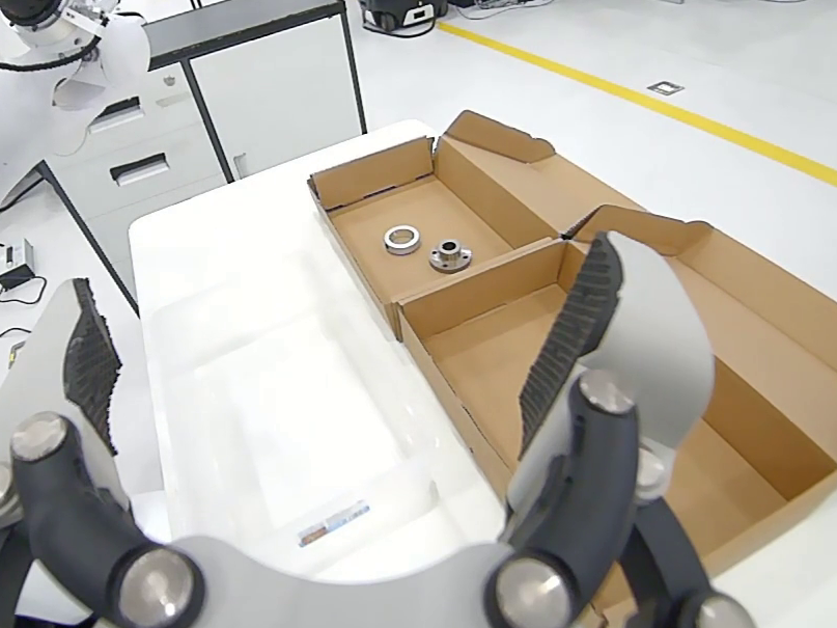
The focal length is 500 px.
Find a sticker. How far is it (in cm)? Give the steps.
Pixel: (359, 510)
Edge pixels: (299, 541), (369, 505)
Size in pixels = sqrt((369 - 299)^2 + (541 - 505)^2) = 79 px
Real size ≈ 6.8 cm
Depth = focal length * real size / size in pixels = 500 * 6.8 / 79 = 43.0 cm
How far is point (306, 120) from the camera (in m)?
1.20
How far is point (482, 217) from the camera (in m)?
0.72
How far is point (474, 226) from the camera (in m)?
0.72
